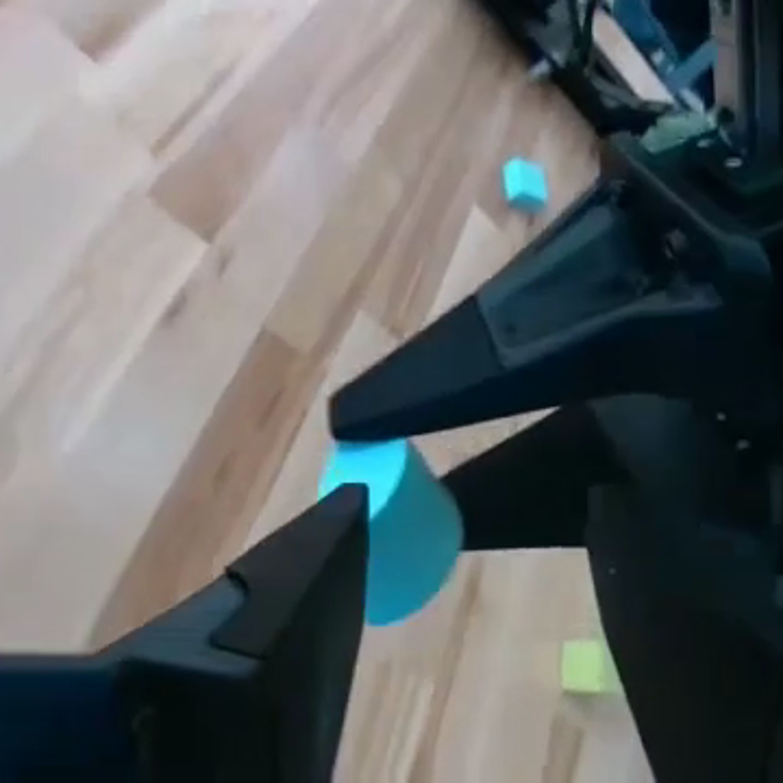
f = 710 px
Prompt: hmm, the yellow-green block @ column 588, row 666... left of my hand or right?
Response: right

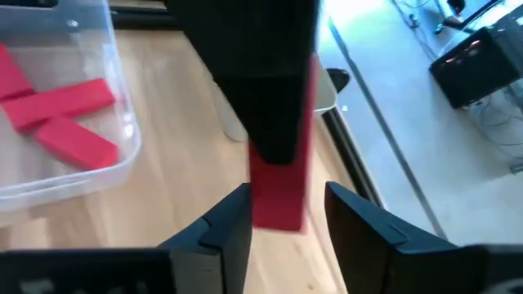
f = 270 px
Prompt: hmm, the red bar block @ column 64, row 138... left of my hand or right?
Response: left

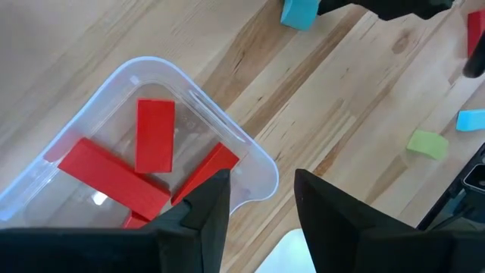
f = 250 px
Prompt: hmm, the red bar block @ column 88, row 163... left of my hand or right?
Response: left

